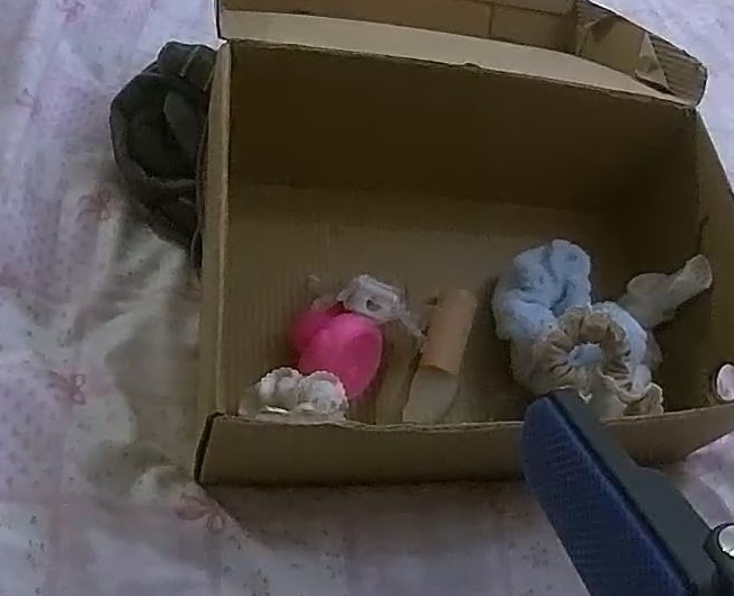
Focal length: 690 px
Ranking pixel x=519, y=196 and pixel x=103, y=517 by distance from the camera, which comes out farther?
Pixel x=519, y=196.
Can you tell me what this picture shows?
An open cardboard box holding scrunchies and a few other small items sits on a pale patterned cloth, with a dark bundle of fabric beside it and a blue gripper finger reaching in from the lower right.
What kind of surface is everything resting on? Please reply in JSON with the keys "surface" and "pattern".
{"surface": "fabric sheet or cover", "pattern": "pale with pink bows and dots"}
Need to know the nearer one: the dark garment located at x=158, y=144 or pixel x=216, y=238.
That's pixel x=216, y=238.
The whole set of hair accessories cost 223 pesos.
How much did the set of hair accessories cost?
223 pesos
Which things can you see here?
A cardboard box, several scrunchies, a bright pink item, a tan cylinder-like item, a dark fabric bundle and part of a blue gripper.
